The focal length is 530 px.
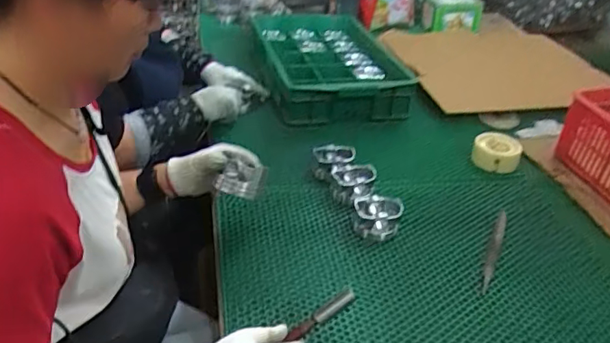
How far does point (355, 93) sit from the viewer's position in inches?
47.01

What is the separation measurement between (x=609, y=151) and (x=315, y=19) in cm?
90.4

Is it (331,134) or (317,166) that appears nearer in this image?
(317,166)

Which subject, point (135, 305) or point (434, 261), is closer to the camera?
point (135, 305)

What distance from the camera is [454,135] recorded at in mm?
1198

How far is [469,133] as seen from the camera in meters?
1.21

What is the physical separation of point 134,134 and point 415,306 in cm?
59.4

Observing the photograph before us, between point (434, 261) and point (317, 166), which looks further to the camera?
point (317, 166)

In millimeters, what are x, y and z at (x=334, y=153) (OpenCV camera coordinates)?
(57, -36, 1048)

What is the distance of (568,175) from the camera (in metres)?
1.08

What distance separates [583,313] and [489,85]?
1.00 metres

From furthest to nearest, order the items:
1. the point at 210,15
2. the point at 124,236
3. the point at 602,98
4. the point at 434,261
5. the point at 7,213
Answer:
1. the point at 210,15
2. the point at 602,98
3. the point at 434,261
4. the point at 124,236
5. the point at 7,213

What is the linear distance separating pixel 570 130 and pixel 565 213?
0.599 ft

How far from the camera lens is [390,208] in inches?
35.70

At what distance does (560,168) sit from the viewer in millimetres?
1097

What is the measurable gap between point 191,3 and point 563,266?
202.0 cm

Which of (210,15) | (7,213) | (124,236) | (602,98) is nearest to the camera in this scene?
(7,213)

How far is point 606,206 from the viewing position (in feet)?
3.29

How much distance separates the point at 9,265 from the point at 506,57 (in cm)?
151.4

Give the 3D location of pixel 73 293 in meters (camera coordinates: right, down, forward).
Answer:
(-0.260, 0.137, 0.597)

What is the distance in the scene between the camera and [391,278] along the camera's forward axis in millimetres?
839

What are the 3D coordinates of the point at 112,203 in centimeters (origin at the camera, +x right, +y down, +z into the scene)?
(-24.6, 4.1, 68.0)

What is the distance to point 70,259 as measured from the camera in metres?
0.55
